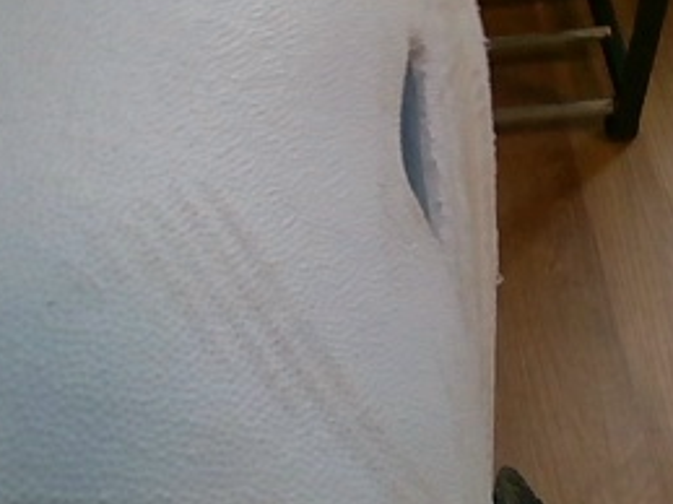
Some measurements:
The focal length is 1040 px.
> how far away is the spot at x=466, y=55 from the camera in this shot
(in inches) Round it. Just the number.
4
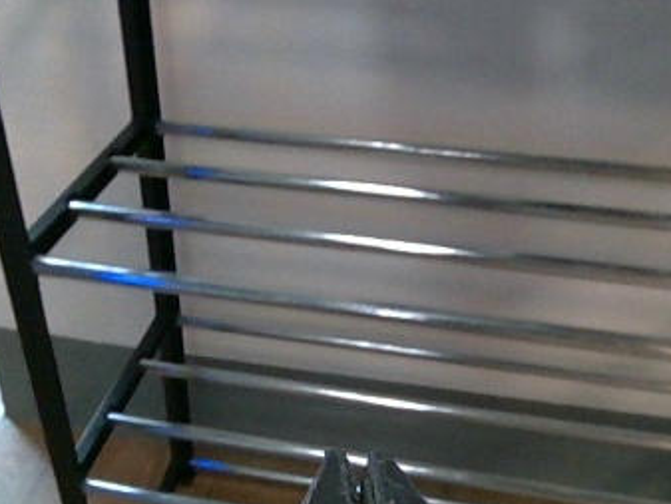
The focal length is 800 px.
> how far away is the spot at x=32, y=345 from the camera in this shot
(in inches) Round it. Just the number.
17
